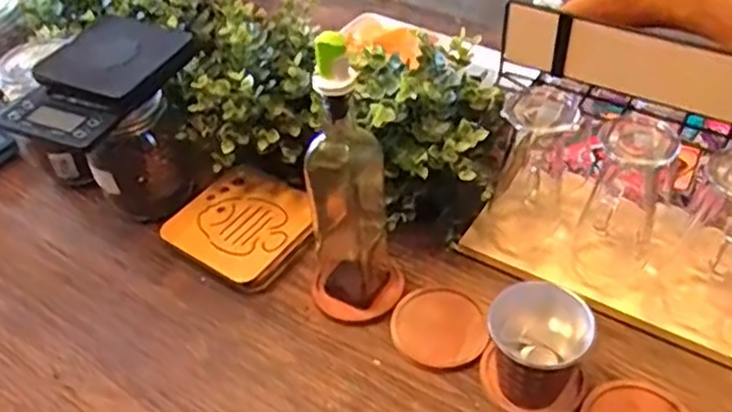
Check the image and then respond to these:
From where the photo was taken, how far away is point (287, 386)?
0.663 meters

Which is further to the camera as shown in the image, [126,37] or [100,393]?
[126,37]

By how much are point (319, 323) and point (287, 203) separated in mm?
158

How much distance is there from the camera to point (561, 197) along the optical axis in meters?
0.759

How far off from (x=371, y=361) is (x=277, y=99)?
29.0 centimetres

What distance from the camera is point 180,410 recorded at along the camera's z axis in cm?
64.7

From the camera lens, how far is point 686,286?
69.5 centimetres

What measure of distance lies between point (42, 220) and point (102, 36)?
0.244 m

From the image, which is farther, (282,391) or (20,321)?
(20,321)

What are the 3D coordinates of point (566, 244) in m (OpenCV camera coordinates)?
(0.213, 0.041, 0.729)

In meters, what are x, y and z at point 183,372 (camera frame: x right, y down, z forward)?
(-0.179, 0.164, 0.675)

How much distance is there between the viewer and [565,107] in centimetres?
63.1

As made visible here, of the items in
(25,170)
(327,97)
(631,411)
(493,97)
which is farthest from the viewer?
(25,170)

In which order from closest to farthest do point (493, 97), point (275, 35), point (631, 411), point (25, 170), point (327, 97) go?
point (327, 97)
point (631, 411)
point (493, 97)
point (275, 35)
point (25, 170)

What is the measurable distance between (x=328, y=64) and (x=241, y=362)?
318mm

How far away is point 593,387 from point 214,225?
43.9cm

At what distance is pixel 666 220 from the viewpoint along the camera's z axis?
0.734 m

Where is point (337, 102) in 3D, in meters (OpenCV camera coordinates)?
(-0.024, -0.086, 0.569)

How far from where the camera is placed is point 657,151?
59.2 centimetres

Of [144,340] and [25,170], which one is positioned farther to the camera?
[25,170]

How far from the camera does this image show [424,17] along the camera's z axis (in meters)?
1.202

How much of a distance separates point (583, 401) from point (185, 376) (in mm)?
378

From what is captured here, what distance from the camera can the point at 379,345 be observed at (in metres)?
0.688
